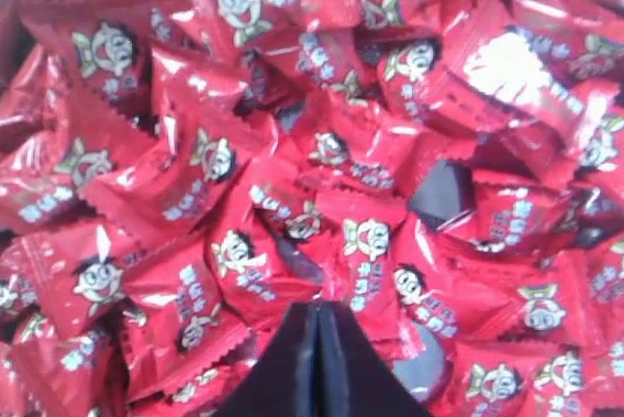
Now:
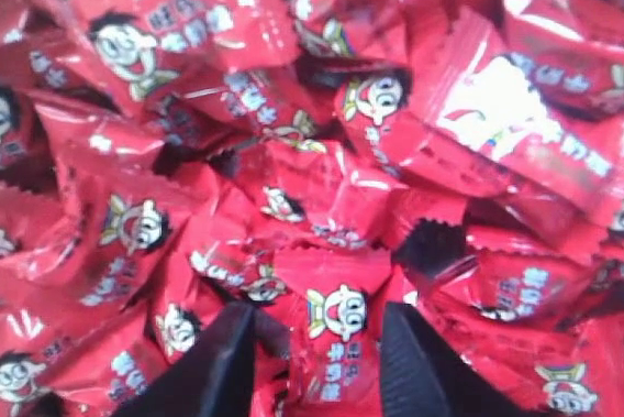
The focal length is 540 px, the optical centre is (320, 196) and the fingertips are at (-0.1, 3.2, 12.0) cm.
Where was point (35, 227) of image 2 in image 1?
[130, 152]
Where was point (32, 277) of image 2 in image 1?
[129, 189]
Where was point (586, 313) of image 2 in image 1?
[556, 250]
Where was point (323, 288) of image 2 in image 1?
[356, 218]
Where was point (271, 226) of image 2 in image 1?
[316, 169]
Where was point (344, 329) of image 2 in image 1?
[371, 251]
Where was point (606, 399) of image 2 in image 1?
[572, 315]
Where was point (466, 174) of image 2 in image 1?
[479, 115]
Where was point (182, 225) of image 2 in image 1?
[246, 163]
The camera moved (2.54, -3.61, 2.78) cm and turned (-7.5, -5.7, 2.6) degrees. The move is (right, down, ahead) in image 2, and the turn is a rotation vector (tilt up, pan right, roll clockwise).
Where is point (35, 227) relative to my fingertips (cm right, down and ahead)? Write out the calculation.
Same point in image 1: (130, 152)
Lens distortion: small
With the camera's turn undone = (130, 152) rotated by (7.5, 5.7, -2.6) degrees = (182, 89)
Disparity in x = 182 − 35 = 147 px
Pixels from centre = 182 − 320 = -138 px
Depth = (focal length × move right − pixels from centre × move ahead) / disparity = (540 × 2.54 − (-138) × 2.78) / 147 = (1371.6 − (-383.64)) / 147 = 1755.24 / 147 = 11.9 cm
Right of the camera = (x − centre x) × depth / focal length = (35 − 320) × 11.9 / 540 = -6.3 cm
Down from the camera = (y − centre y) × depth / focal length = (227 − 196) × 11.9 / 540 = 0.7 cm
Offset = (right, down, depth) − fingertips = (-6.3, 0.7, 11.9) − (-0.1, 3.2, 12.0) = (-6.2, -2.5, -0.1) cm
Would closing now pinch that exact spot? no
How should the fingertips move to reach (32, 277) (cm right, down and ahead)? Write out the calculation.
Same point in image 1: (129, 189)
Lens distortion: small
With the camera's turn undone = (129, 189) rotated by (7.5, 5.7, -2.6) degrees = (184, 126)
Disparity in x = 184 − 32 = 152 px
Pixels from centre = 184 − 320 = -136 px
Depth = (focal length × move right − pixels from centre × move ahead) / disparity = (540 × 2.54 − (-136) × 2.78) / 152 = (1371.6 − (-378.08)) / 152 = 1749.68 / 152 = 11.5 cm
Right of the camera = (x − centre x) × depth / focal length = (32 − 320) × 11.5 / 540 = -6.1 cm
Down from the camera = (y − centre y) × depth / focal length = (277 − 196) × 11.5 / 540 = 1.7 cm
Offset = (right, down, depth) − fingertips = (-6.1, 1.7, 11.5) − (-0.1, 3.2, 12.0) = (-6.0, -1.5, -0.5) cm
Would closing now pinch that exact spot? no
